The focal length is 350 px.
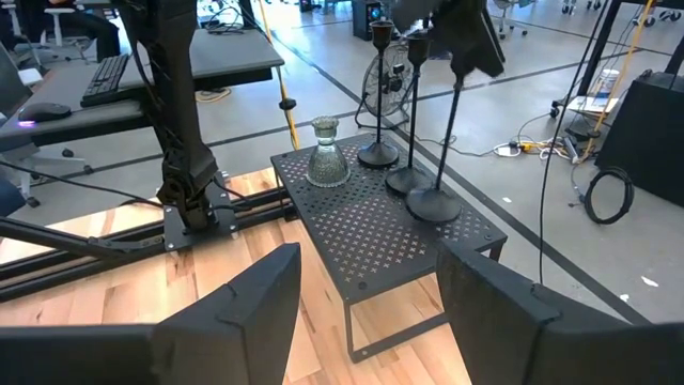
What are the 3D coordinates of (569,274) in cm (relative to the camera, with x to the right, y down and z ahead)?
(104.1, 36.2, 155.4)

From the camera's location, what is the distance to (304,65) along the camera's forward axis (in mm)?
4100

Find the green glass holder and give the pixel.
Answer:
(326, 155)

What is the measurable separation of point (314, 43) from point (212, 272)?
4.845 meters

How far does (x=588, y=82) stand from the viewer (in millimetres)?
2712

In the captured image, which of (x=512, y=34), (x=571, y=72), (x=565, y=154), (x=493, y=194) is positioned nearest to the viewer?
(x=493, y=194)

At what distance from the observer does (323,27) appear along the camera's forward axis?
5.307 meters

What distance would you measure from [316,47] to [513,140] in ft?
10.147

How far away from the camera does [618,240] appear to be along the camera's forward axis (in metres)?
1.702

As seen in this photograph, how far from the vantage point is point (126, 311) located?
0.519 m

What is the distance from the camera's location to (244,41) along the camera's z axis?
1226 millimetres

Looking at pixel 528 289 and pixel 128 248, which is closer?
pixel 528 289

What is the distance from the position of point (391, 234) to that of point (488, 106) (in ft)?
9.770

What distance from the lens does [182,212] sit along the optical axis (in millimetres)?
591

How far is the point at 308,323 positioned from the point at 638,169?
2.306m

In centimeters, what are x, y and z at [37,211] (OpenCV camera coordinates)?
(-183.7, 10.4, 209.6)

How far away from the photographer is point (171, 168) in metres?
0.532
